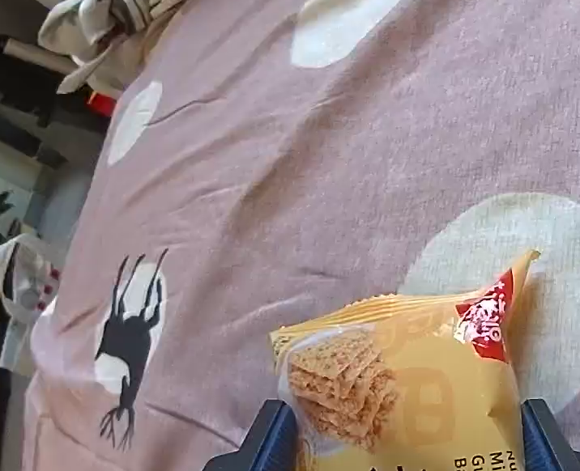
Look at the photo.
Can you tell if the spot at pixel (554, 132) is closer to the camera than the spot at pixel (484, 120)? Return a boolean. Answer: true
the depth at the yellow snack packet near (408, 417), in millimetres? Digits only. Answer: 99
Distance from camera to the spot at pixel (203, 184) minus distance to the spot at pixel (189, 379): what is it, in millimetres? Digits only. Answer: 54
i need the depth for the spot at pixel (424, 236)
I need it in millimetres. Digits only. Answer: 153
